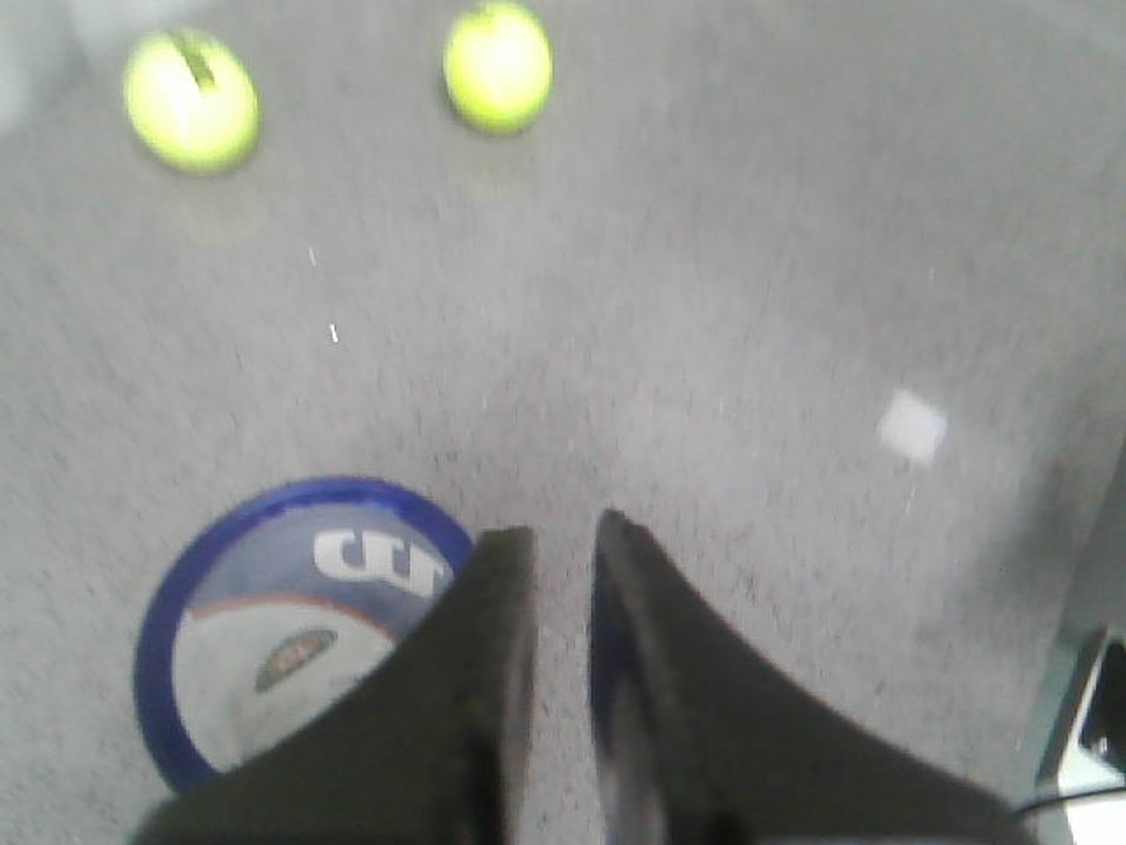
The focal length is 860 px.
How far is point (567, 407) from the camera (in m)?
0.470
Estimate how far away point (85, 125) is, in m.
0.516
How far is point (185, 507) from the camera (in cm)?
41.2
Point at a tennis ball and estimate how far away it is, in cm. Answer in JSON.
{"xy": [498, 51], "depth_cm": 51.5}
